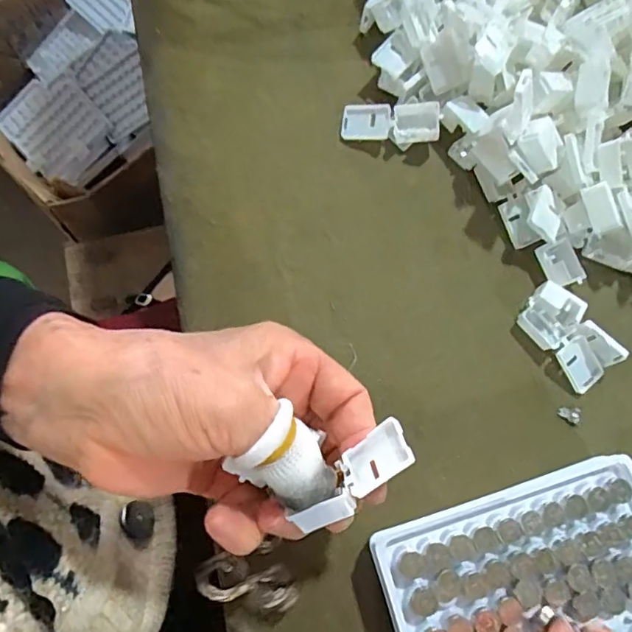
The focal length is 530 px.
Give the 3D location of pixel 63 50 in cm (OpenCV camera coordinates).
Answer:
(-39.7, -41.7, 84.0)

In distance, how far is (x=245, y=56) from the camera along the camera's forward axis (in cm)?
32.6

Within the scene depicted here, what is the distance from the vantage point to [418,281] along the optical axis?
0.30m

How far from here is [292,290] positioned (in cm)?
29.3

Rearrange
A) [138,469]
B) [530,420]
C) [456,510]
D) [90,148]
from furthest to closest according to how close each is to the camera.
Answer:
[90,148], [530,420], [456,510], [138,469]

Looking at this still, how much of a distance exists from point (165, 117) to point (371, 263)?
5.68 inches

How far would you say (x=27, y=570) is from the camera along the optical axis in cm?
25.5

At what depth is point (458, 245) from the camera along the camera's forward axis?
303mm

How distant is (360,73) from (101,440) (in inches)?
10.08

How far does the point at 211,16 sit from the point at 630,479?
1.131 ft

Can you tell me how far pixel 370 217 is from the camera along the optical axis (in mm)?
305

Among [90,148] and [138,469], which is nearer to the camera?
[138,469]

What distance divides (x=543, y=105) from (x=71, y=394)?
0.27 m

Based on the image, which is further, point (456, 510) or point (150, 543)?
point (150, 543)

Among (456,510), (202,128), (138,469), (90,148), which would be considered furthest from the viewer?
(90,148)

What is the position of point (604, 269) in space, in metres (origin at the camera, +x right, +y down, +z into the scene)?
(0.166, -0.027, 0.307)

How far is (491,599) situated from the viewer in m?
0.24

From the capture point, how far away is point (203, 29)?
326 mm

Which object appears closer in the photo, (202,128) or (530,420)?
(530,420)

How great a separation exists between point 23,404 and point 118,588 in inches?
5.09

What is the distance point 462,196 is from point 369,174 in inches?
2.18

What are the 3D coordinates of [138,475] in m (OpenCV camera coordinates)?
(-0.064, 0.057, 0.191)

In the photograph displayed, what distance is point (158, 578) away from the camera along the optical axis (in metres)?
0.30
